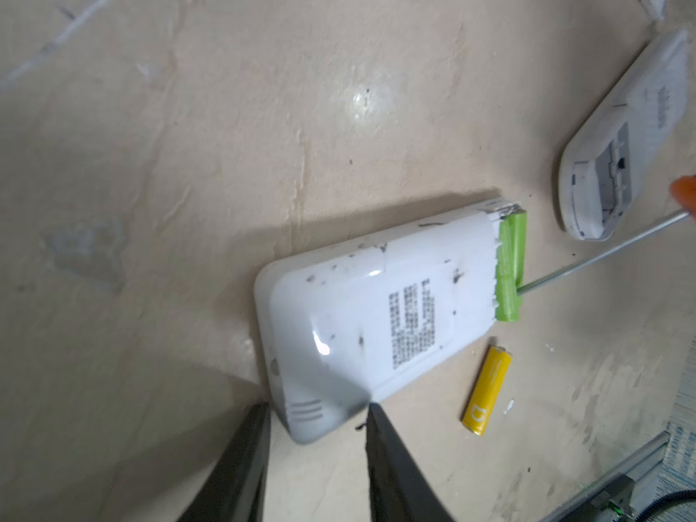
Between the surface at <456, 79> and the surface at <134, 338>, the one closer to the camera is the surface at <134, 338>.
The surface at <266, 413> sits 89 mm from the camera.
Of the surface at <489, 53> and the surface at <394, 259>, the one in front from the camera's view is the surface at <394, 259>.
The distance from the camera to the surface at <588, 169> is 161 mm.
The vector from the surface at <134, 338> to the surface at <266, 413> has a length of 43 mm.
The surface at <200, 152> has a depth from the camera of 72 mm.
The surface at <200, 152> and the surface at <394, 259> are 63 mm apart.
